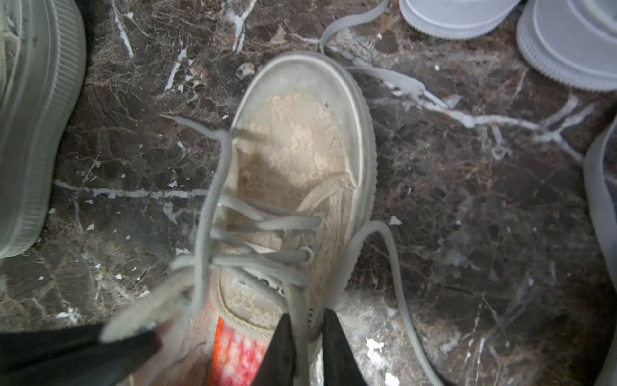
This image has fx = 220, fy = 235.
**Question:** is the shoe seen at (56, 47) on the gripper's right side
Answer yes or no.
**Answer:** no

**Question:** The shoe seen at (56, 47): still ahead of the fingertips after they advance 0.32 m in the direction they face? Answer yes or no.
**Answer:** no

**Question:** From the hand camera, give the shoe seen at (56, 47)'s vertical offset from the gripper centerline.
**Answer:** up 0.114 m

